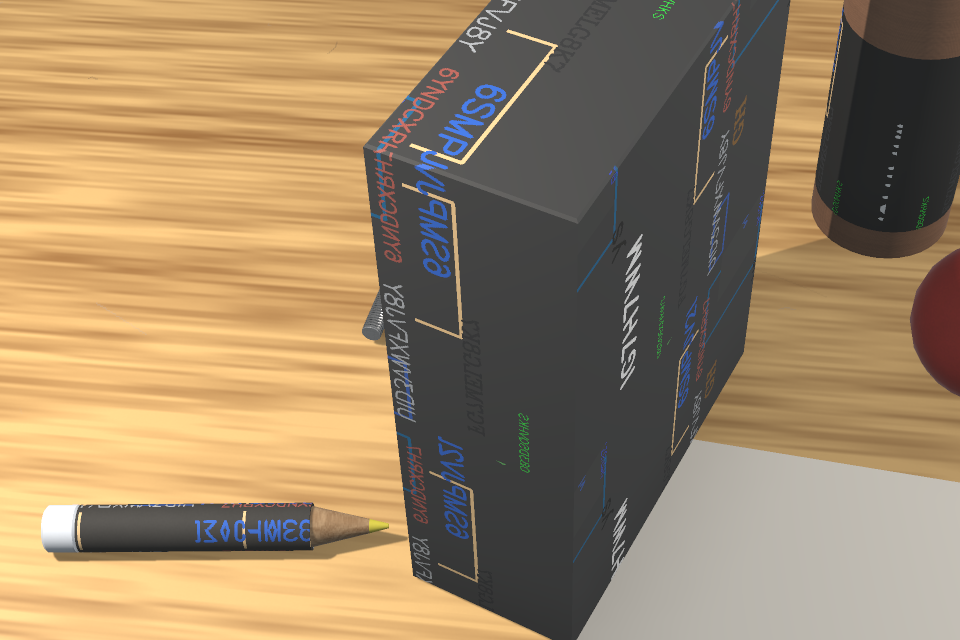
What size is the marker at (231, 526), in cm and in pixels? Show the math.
Actual size ≈ 12.0 cm
Endpoints: (41, 528), (388, 525)
Size in the image = √((388 - 41)² + (528 - 525)²) = 347 px
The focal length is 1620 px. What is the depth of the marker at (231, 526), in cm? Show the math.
Depth = focal length · actual size / size in the image = 1620 · 12.0 / 347 = 56.0 cm
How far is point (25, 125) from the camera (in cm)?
73.1
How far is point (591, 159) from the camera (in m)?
0.41
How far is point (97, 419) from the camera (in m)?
0.62
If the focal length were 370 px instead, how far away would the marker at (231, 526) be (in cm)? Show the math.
Depth = focal length · actual size / size in the image = 370 · 12.0 / 347 = 12.8 cm
